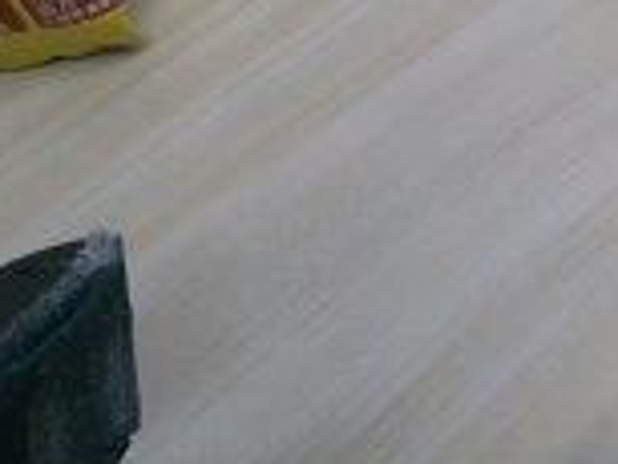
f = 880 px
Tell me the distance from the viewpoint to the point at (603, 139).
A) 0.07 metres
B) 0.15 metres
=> B)
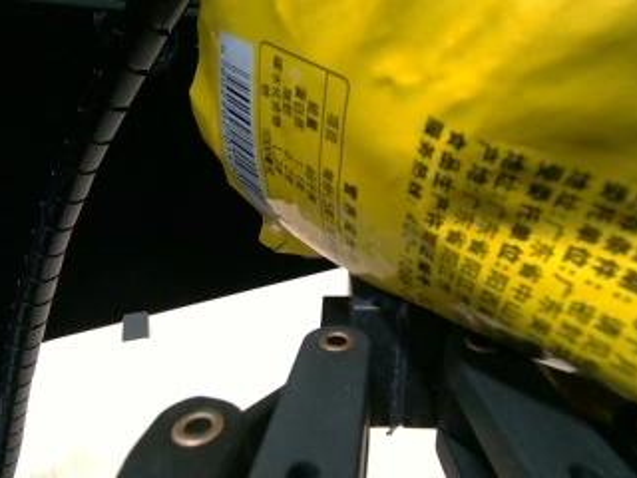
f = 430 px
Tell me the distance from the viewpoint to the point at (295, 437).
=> 0.05 metres
